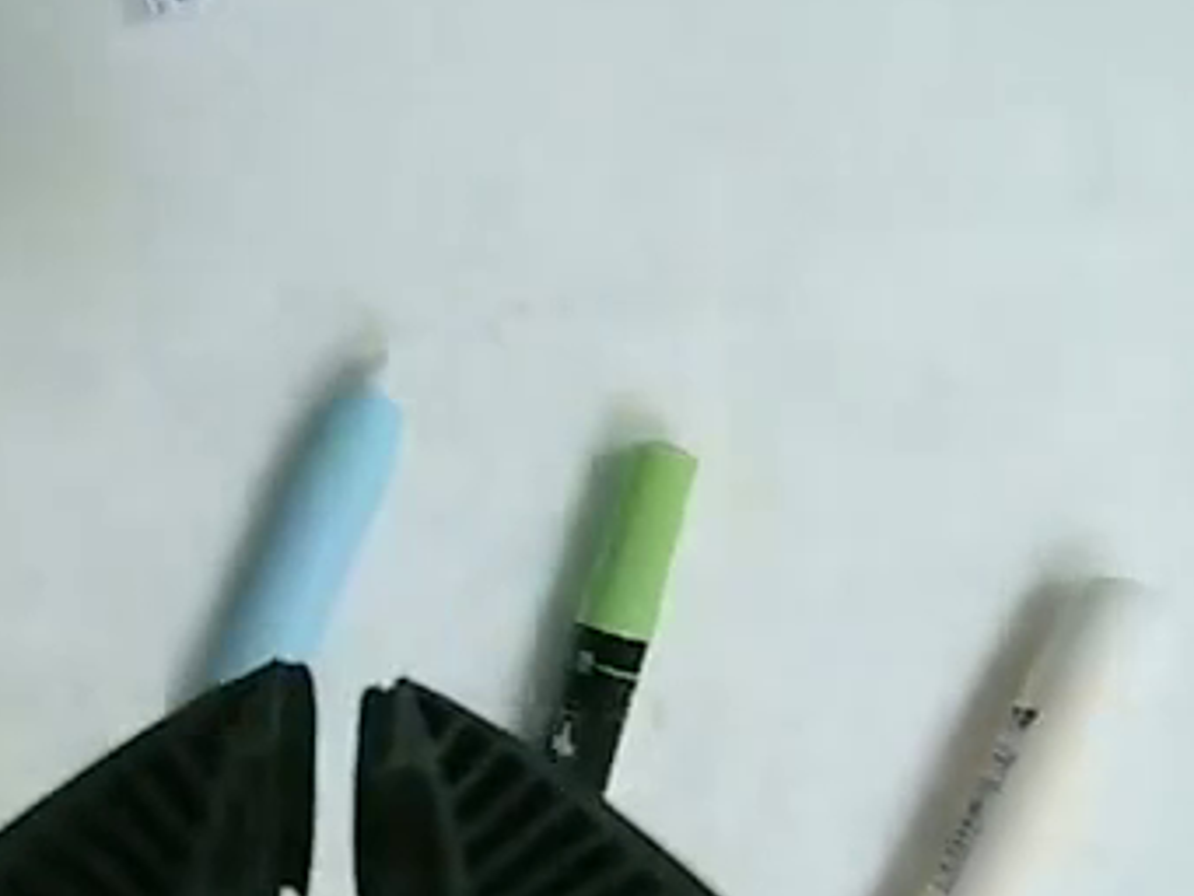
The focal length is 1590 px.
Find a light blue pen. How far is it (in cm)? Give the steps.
Pixel: (313, 530)
Opposite edges: (258, 518), (357, 561)
Span in the image = sqrt((357 - 258)^2 + (561 - 518)^2) = 108 px
True span ≈ 1.4 cm
Depth = focal length * true span / span in the image = 1590 * 1.4 / 108 = 20.6 cm
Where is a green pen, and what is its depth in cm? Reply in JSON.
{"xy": [628, 565], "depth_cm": 20.4}
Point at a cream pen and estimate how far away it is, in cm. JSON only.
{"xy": [1031, 796], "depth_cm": 21.5}
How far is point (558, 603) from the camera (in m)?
0.212
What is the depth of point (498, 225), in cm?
20.7
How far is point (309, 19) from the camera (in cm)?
20.3
